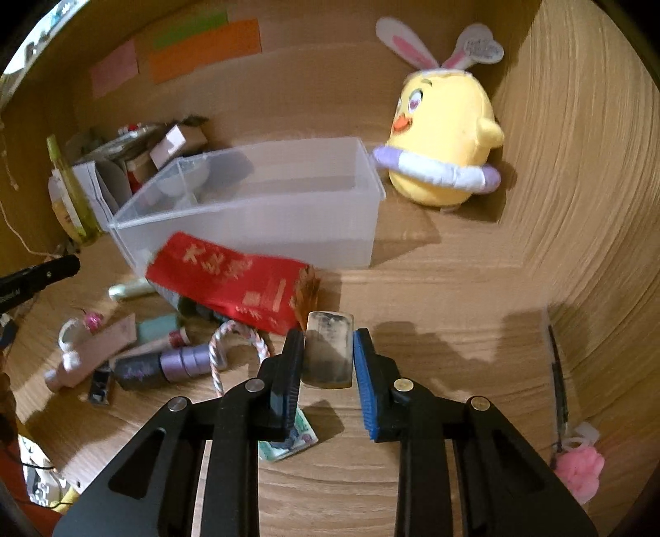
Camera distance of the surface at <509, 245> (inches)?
About 9.5 inches.

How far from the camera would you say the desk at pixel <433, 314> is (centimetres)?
About 18.7 centimetres.

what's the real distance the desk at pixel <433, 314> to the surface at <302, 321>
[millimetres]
About 103 millimetres.

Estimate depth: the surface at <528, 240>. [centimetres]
About 20.6 centimetres.

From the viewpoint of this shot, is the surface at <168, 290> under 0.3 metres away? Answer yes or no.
Yes.

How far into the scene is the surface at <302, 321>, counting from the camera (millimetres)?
About 169 millimetres.

